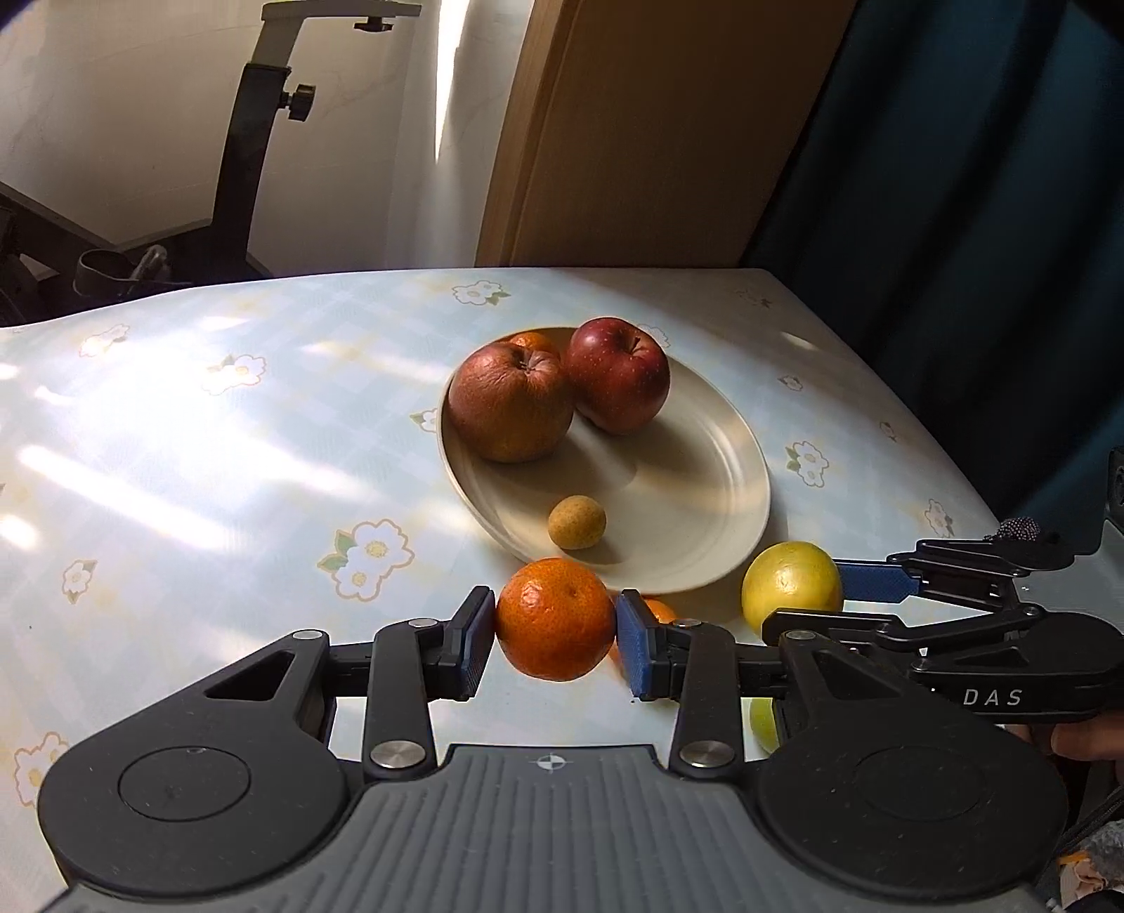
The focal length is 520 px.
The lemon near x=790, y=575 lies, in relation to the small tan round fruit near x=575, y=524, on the right side of it in the image.
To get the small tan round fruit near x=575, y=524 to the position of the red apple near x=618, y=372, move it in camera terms 0.024 m right, 0.076 m up and 0.035 m forward.
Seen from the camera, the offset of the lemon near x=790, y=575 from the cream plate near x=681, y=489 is 0.025 m right, 0.031 m down and 0.097 m back.
